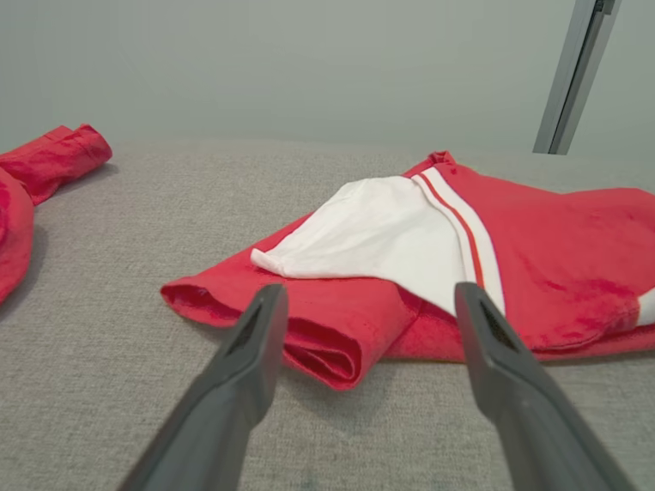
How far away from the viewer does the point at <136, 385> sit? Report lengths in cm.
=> 18.7
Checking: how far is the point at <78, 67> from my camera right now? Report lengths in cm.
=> 68.6
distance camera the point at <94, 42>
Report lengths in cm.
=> 66.4
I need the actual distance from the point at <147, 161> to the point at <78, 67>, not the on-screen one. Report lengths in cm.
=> 42.4
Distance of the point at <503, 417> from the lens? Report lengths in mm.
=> 73
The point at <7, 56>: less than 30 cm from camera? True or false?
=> False.
